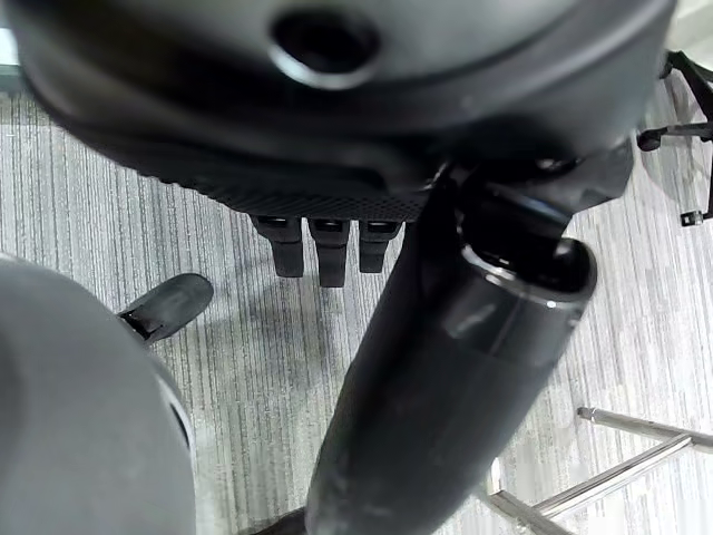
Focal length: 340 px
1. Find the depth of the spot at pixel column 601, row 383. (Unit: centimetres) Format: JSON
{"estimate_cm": 86.8}
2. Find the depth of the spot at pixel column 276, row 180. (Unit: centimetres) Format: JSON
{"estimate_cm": 6.9}
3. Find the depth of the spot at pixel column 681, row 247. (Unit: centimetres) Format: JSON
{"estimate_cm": 100.1}
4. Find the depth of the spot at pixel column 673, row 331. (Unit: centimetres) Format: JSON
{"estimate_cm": 96.8}
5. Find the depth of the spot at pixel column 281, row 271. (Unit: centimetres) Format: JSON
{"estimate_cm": 17.9}
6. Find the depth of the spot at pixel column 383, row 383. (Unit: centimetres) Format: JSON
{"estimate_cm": 8.0}
